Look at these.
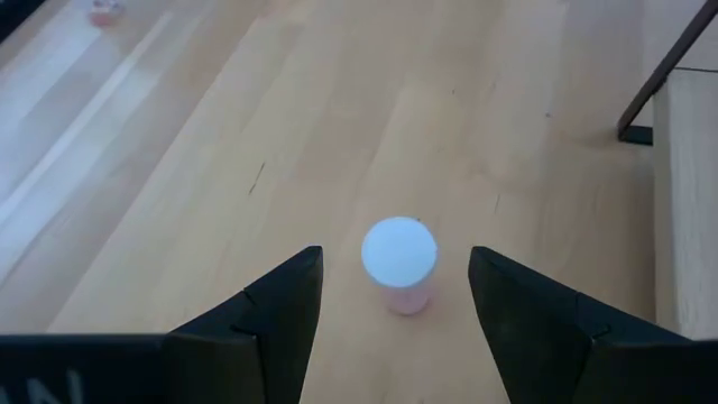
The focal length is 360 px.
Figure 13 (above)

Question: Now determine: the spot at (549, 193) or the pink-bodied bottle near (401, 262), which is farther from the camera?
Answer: The spot at (549, 193)

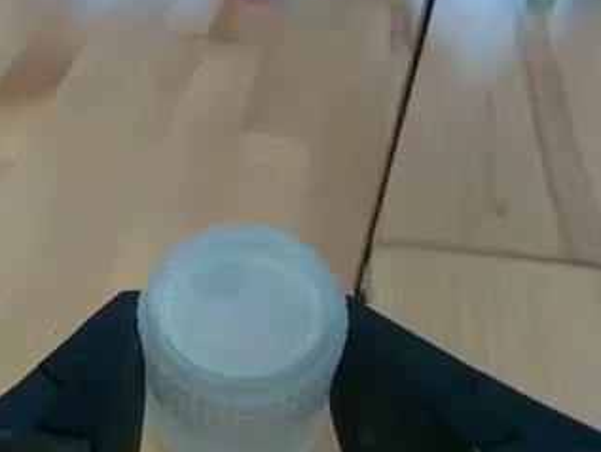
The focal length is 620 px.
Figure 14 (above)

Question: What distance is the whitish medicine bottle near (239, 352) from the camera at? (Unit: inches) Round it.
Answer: About 4 inches

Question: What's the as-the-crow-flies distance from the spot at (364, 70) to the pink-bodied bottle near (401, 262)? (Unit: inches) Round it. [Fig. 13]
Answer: About 7 inches

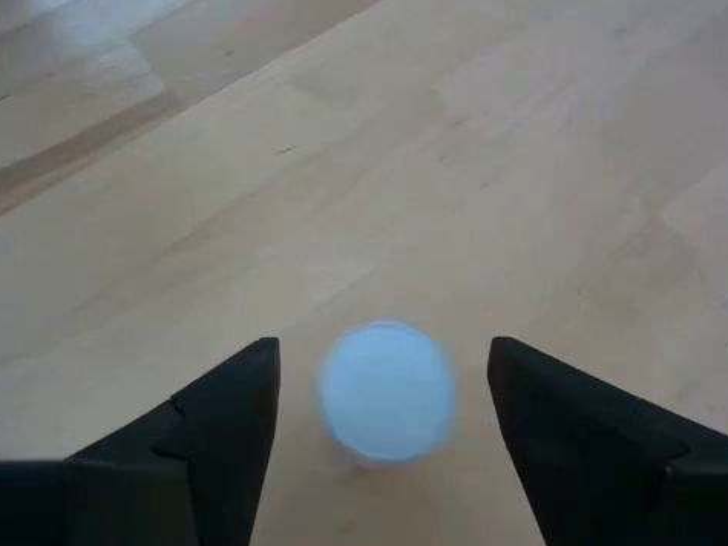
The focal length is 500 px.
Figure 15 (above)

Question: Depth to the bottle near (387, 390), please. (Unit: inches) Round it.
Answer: About 4 inches

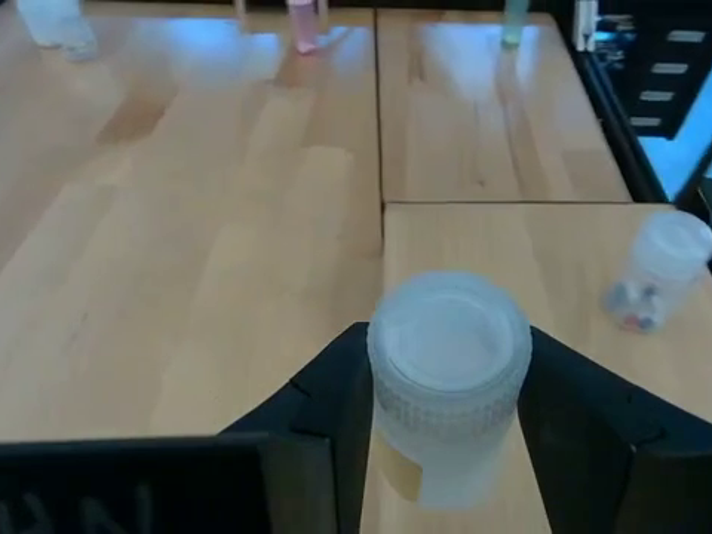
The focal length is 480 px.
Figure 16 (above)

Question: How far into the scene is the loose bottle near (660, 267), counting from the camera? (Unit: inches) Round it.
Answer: About 8 inches

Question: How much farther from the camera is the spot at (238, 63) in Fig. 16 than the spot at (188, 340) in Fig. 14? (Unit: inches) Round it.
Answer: 18 inches

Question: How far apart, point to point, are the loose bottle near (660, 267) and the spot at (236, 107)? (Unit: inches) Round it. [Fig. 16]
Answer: About 16 inches

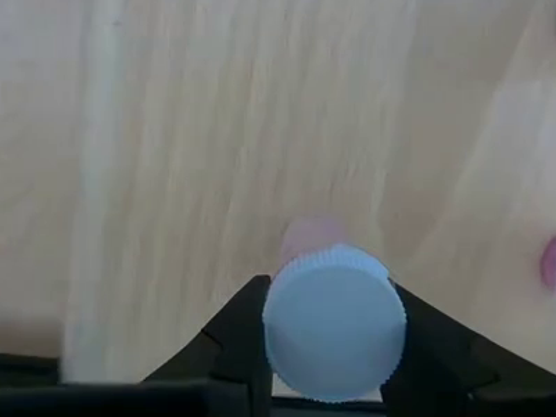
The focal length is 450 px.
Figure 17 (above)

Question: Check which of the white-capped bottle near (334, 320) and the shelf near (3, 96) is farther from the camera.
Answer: The shelf

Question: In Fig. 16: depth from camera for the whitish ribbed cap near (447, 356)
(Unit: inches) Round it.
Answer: About 4 inches

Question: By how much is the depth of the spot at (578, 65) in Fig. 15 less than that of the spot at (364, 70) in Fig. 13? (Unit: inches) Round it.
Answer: 2 inches

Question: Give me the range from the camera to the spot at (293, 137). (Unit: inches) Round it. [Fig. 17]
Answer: About 5 inches

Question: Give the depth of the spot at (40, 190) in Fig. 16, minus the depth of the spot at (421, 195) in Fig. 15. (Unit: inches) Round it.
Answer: 9 inches

